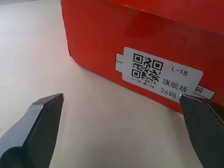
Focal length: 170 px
Tell me whether the spot at pixel (116, 65) is closer to the camera than the spot at pixel (170, 151). Reply YES or NO.
Answer: NO
Tell me whether the spot at pixel (103, 95) is closer to the camera than the spot at pixel (222, 93). Reply YES or NO.
Answer: NO
How far is the spot at pixel (103, 95) away from the white QR label seen at (160, 73) in mm?
Answer: 46
Depth estimate for the white QR label seen at (160, 73), please. Answer in mm.
Answer: 110
